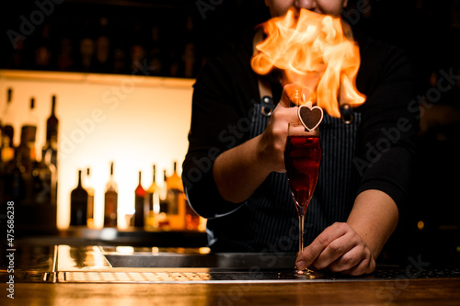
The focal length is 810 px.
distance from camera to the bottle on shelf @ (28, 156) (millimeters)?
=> About 2433 mm.
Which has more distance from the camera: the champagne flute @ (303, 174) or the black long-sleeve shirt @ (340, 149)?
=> The black long-sleeve shirt.
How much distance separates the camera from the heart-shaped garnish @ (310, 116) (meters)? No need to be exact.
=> About 1.02 m.
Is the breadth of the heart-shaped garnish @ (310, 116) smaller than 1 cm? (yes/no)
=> No.
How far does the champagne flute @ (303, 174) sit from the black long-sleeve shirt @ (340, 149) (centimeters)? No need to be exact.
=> About 43 cm.
